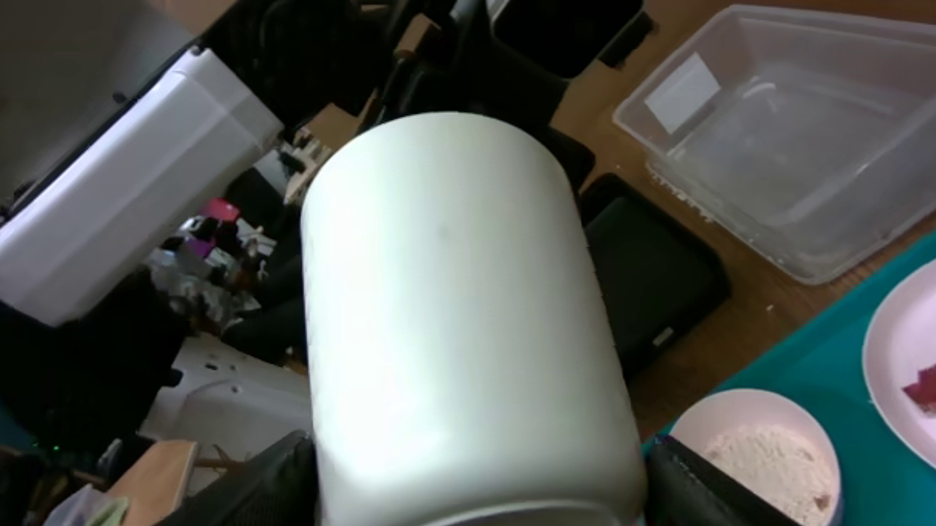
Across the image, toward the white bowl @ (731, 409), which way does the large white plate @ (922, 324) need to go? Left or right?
Left.
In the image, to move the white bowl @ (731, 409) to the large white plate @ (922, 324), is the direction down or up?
Up.
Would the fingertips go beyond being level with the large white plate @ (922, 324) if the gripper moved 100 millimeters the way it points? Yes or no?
No.
